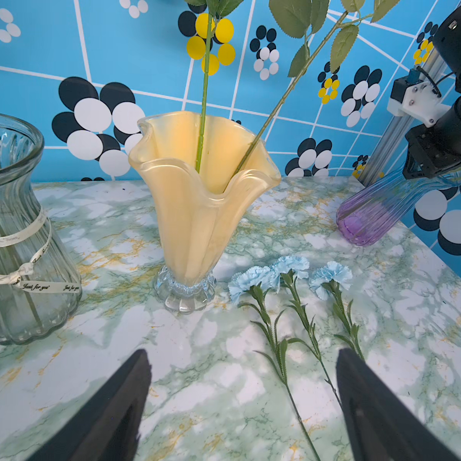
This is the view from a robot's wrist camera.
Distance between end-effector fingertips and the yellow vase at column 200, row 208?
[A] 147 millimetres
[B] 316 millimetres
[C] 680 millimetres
A
